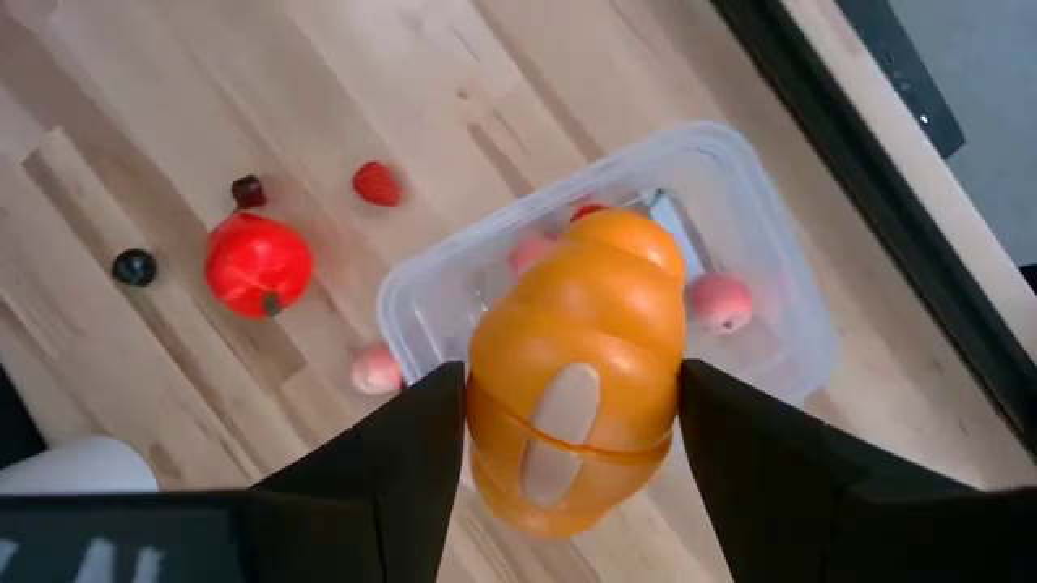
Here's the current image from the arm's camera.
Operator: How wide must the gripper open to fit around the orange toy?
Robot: 3.8cm
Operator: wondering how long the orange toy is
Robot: 6.4cm
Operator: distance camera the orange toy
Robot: 9.0cm
